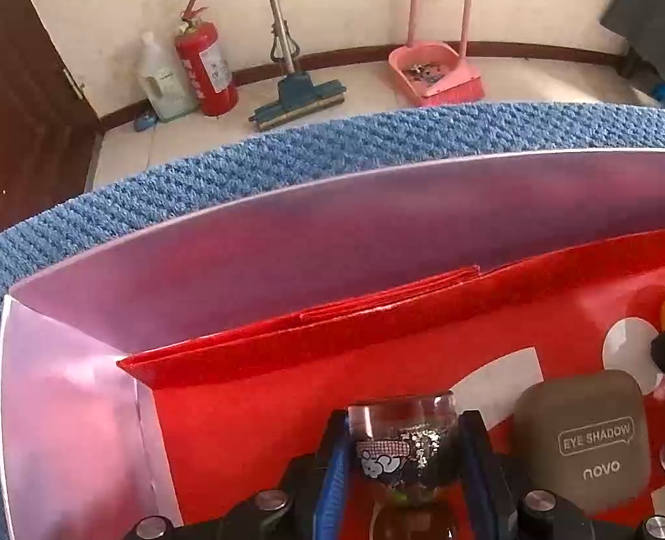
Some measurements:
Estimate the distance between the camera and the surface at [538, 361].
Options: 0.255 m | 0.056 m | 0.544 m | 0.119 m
0.119 m
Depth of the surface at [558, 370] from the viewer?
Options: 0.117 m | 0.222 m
0.117 m
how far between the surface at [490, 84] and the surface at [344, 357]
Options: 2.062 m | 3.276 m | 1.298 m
1.298 m
